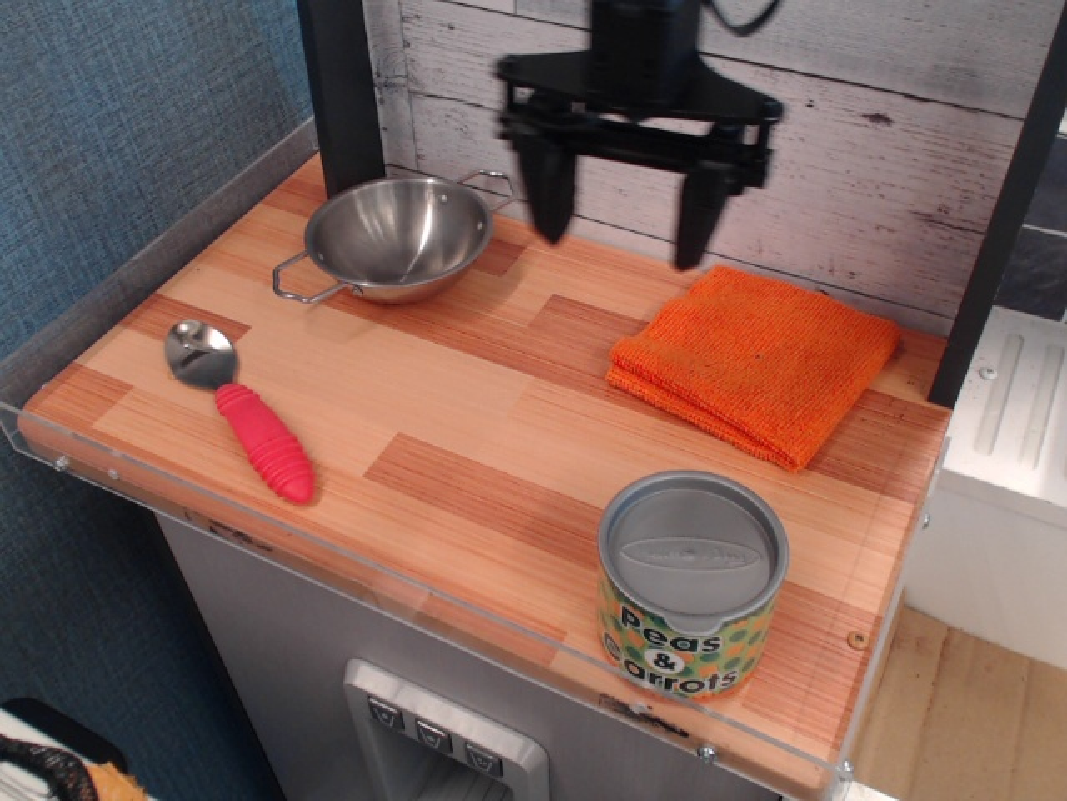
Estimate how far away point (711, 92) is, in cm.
35.1
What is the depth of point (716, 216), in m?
0.364
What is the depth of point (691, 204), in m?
0.364
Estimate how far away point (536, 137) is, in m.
0.369
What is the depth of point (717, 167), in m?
0.349
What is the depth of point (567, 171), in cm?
39.5
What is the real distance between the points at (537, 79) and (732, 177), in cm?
7.8
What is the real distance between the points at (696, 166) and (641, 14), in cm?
5.6
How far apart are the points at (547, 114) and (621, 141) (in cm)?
2.9
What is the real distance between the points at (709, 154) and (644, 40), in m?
0.046
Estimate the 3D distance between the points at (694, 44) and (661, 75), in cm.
3.7
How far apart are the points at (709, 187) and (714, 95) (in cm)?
3.1
